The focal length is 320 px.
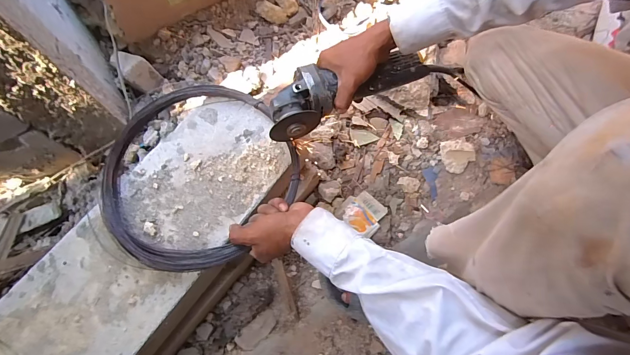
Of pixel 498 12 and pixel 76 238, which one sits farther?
pixel 76 238

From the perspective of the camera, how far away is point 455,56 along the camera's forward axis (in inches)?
28.32

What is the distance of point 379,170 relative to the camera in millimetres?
667

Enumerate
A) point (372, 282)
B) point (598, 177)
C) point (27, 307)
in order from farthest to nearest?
1. point (27, 307)
2. point (372, 282)
3. point (598, 177)

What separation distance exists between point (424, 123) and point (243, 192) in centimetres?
42.7

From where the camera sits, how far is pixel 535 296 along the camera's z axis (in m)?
0.246

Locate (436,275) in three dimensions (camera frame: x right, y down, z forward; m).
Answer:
(0.123, 0.099, 0.326)

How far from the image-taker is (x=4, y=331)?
0.421 meters

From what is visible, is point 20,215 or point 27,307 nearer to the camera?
point 27,307

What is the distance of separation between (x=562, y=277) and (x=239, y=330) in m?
0.469

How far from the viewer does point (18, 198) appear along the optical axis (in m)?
0.630

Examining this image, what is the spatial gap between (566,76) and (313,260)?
0.421 metres

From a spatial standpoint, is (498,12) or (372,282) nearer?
(372,282)

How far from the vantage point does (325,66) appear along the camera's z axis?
19.45 inches

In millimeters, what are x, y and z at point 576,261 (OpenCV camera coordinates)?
(156, 50, 192)

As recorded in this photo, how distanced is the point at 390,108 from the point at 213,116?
1.233 feet

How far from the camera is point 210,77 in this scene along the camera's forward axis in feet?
2.356

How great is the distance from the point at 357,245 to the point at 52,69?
514 millimetres

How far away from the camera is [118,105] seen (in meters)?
0.677

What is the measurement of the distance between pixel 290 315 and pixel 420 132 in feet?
1.495

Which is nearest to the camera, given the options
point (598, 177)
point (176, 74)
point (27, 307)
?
point (598, 177)

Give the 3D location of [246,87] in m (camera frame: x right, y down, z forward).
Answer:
(-0.146, -0.193, 0.689)

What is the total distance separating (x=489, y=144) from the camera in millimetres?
708
